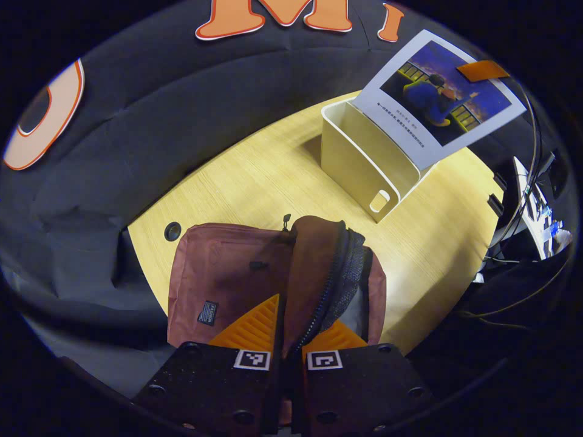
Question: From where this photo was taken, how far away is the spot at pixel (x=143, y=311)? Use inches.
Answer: 14.8 inches

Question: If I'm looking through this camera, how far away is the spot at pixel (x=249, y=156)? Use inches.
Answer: 20.3 inches

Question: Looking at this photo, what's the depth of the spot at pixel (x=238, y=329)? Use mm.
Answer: 87 millimetres

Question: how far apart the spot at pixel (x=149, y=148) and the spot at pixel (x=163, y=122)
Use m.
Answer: 0.069 metres

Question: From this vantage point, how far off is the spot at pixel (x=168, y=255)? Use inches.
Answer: 16.4 inches

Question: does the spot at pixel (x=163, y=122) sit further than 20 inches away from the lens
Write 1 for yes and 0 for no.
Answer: 0

